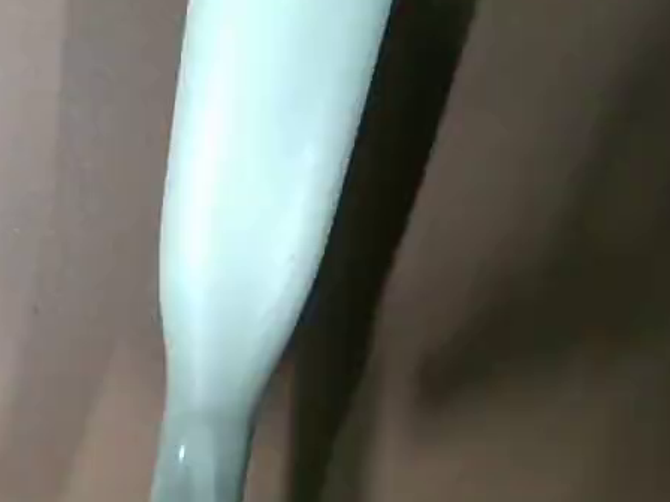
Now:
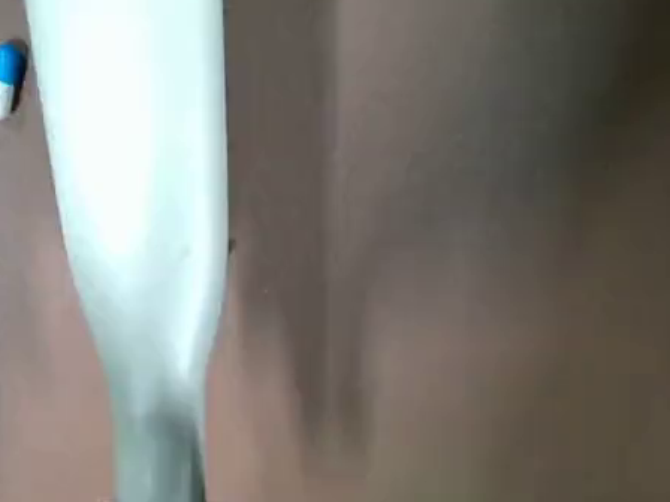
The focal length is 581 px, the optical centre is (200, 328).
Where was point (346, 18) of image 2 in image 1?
out of view
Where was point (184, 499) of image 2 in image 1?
moved
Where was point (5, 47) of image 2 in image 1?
out of view
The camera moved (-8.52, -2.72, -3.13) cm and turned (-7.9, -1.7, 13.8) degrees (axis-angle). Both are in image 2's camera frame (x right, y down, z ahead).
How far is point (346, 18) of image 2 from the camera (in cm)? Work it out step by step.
Same point in image 1: out of view, so can't triangulate
Estimated depth ~ 16.5 cm
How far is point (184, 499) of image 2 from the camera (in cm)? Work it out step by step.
Same point in image 1: it moved, so can't triangulate
Estimated depth ~ 13.3 cm
